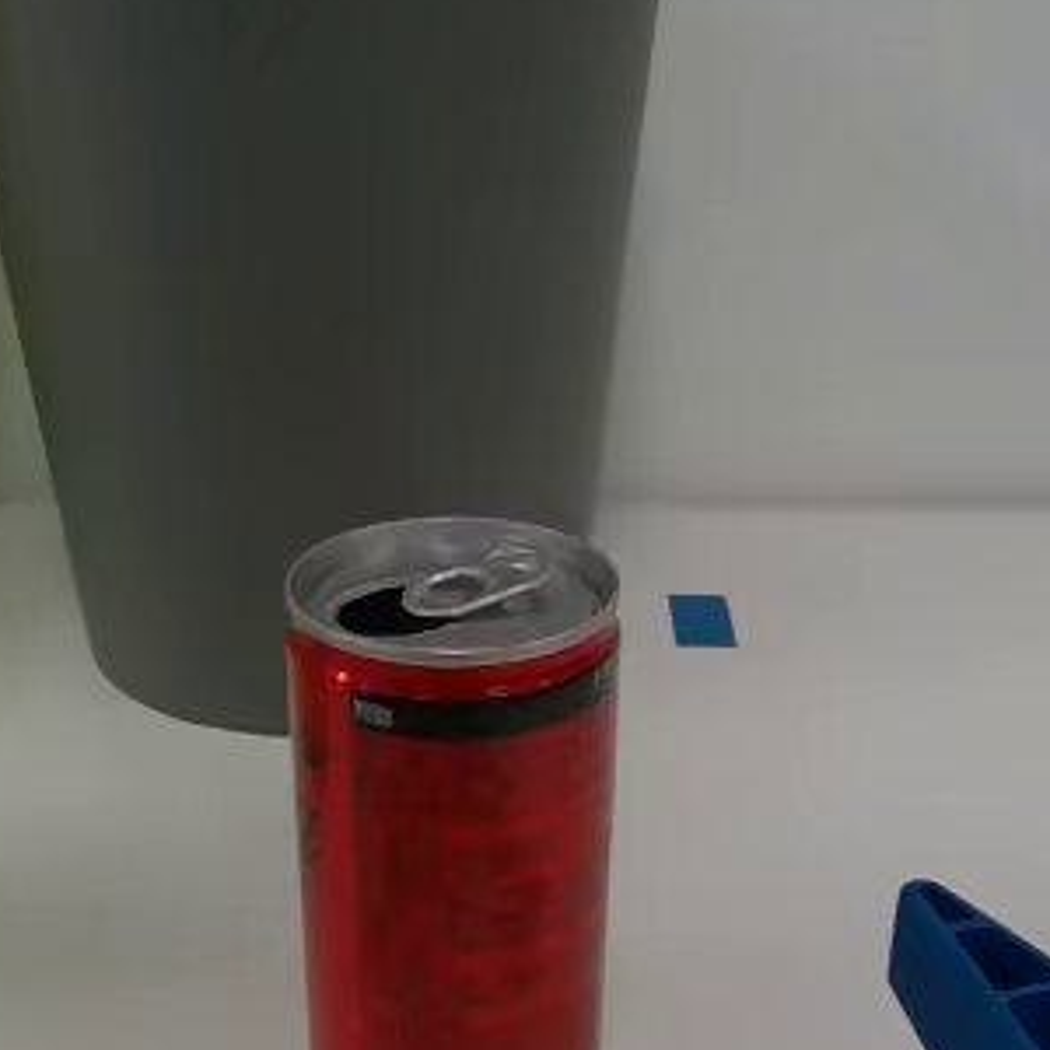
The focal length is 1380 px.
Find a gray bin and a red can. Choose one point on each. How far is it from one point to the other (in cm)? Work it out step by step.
Gray bin: pixel (274, 180), depth ≈ 30.8 cm
Red can: pixel (456, 733), depth ≈ 19.6 cm
Offset in the image plane ≈ 11.4 cm
Depth offset = 30.8 - 19.6 = 11.2 cm
Total distance = sqrt(offset in the image plane^2 + depth offset^2) = sqrt(11.4^2 + 11.2^2) = 16.0 cm
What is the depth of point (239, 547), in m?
0.354
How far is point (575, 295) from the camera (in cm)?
35.4
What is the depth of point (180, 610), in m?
0.370
